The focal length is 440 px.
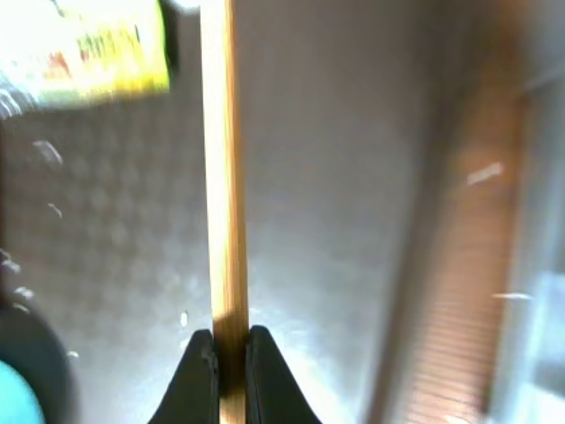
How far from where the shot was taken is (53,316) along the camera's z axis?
0.860 ft

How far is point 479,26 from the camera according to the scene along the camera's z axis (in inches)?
8.50

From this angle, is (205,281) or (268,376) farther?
(205,281)

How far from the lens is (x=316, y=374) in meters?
0.233

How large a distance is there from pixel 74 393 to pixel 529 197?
274mm

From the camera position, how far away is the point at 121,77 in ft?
0.799

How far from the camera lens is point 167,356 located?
0.814 ft

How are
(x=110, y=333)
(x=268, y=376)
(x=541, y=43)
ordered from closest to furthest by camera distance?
(x=268, y=376) → (x=541, y=43) → (x=110, y=333)

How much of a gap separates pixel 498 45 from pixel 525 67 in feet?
0.053

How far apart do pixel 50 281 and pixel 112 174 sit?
3.18 inches

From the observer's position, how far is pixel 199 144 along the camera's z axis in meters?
0.243

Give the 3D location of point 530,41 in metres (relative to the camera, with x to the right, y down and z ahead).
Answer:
(0.114, -0.079, 0.212)

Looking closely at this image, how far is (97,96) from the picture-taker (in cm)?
25.4

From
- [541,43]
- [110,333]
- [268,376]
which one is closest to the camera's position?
[268,376]

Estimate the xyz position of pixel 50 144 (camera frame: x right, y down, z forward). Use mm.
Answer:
(-147, -43, 262)

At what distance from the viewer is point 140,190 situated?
250 millimetres

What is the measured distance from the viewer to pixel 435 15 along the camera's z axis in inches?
8.64

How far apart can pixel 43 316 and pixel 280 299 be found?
0.505 feet

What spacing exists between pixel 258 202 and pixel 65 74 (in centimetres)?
14.0

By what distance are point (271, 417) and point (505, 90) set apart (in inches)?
8.07

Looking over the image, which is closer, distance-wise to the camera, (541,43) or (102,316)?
(541,43)

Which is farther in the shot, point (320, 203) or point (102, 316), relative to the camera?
point (102, 316)

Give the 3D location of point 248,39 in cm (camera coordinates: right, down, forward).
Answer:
(-1.9, -9.5, 23.7)
